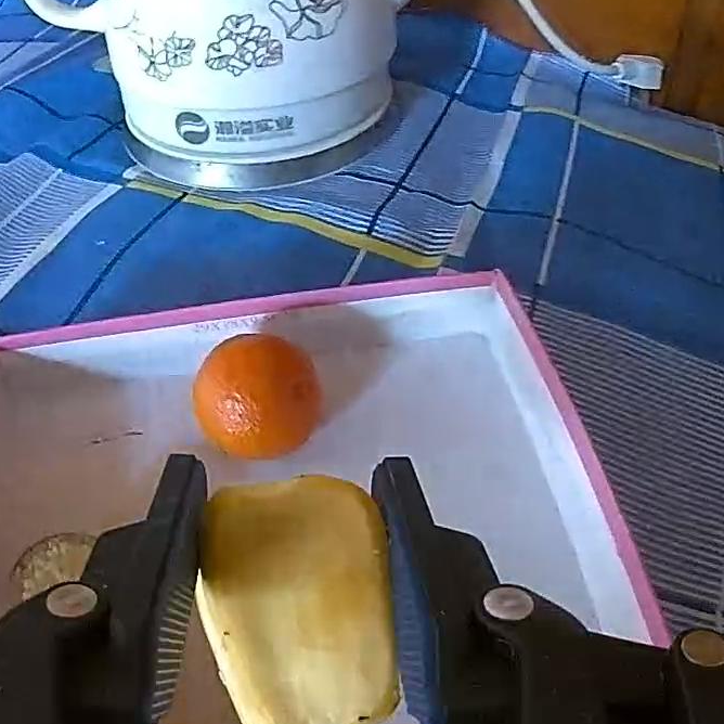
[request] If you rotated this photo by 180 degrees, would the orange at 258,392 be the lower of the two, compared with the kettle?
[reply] no
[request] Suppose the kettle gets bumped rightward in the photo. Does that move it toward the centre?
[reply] yes
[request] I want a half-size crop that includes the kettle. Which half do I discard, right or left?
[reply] right
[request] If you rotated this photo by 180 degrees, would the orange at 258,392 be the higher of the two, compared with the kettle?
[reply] yes
